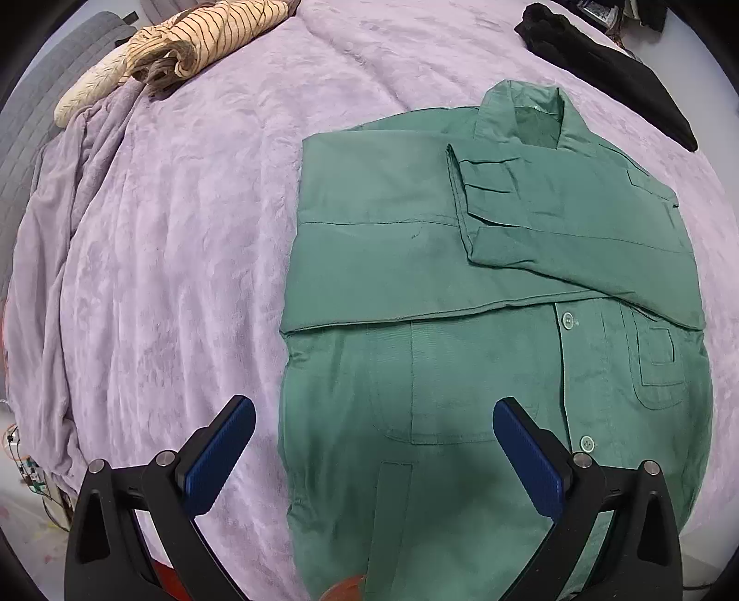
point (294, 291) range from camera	22.3 cm
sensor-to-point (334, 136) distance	26.5 cm
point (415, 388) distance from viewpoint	20.7 cm
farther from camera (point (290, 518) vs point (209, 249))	point (209, 249)
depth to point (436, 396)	20.4 cm
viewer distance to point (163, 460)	6.2 cm
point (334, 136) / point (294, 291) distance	18.1 cm
